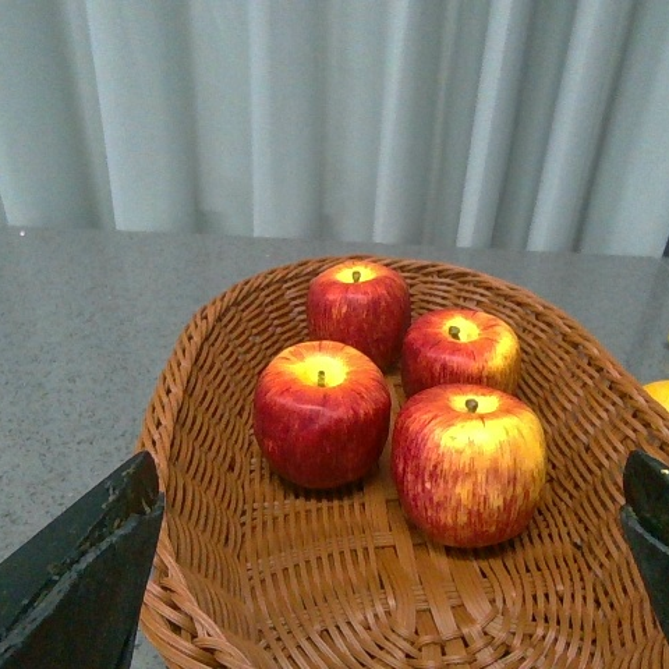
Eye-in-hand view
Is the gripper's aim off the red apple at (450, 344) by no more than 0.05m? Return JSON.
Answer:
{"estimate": false}
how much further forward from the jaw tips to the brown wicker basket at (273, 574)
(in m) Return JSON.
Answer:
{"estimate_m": 0.081}
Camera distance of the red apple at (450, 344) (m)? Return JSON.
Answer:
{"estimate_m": 0.305}
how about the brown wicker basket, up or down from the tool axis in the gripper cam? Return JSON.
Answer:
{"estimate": "down"}
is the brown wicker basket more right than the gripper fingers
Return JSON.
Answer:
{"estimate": false}
